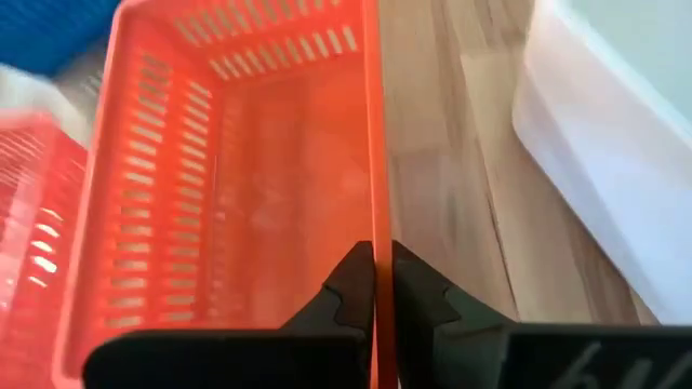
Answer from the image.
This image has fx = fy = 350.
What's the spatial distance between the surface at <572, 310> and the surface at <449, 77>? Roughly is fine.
Approximately 5 inches.
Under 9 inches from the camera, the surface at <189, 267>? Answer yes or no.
Yes.
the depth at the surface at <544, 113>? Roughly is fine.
Approximately 5 inches.
